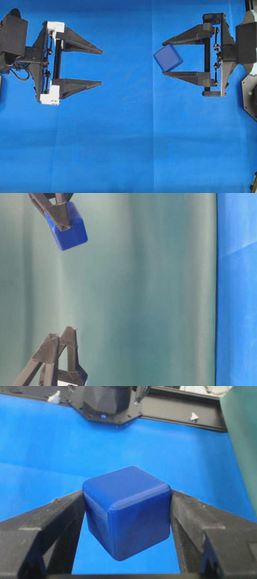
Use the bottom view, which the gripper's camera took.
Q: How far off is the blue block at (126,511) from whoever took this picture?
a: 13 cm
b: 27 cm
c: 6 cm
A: a: 13 cm
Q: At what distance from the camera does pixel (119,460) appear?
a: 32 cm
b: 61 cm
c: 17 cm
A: b: 61 cm
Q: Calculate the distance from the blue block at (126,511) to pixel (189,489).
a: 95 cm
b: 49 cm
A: b: 49 cm
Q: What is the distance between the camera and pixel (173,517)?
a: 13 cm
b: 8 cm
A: a: 13 cm
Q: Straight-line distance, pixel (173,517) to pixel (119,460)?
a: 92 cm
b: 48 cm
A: b: 48 cm
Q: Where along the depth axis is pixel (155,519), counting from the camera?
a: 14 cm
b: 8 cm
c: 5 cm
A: a: 14 cm
